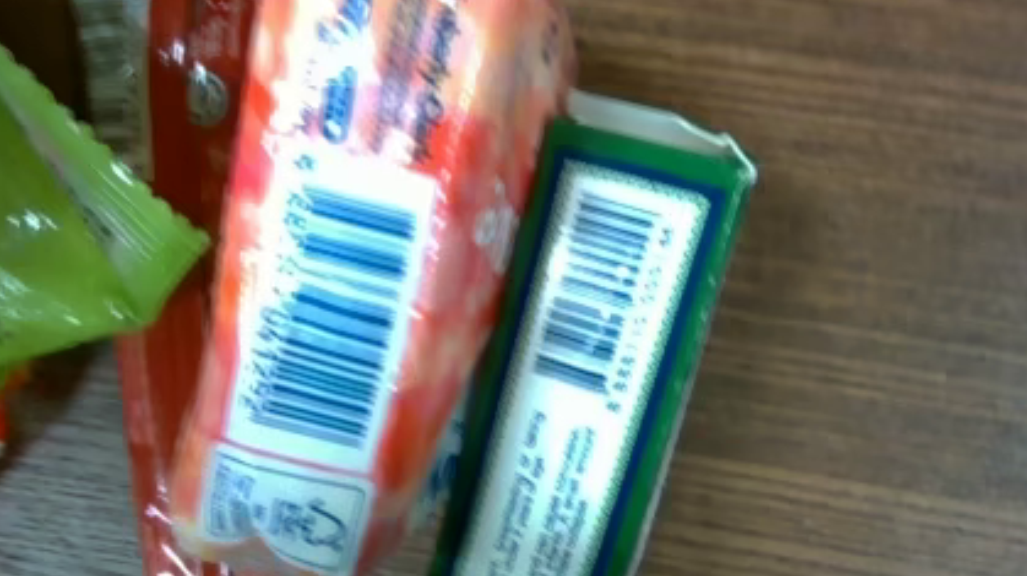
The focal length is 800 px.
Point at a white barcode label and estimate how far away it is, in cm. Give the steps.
Position in the image: (327, 324)
Edge pixels: (292, 458), (366, 161)
Size in the image = sqrt((366 - 292)^2 + (458 - 161)^2) = 306 px
True size: about 3.1 cm
Depth = focal length * true size / size in the image = 800 * 3.1 / 306 = 8.1 cm
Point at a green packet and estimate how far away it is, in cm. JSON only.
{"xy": [643, 177], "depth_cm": 9.4}
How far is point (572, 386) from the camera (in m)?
0.10
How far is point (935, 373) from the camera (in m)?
0.13
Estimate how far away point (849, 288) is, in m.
0.12
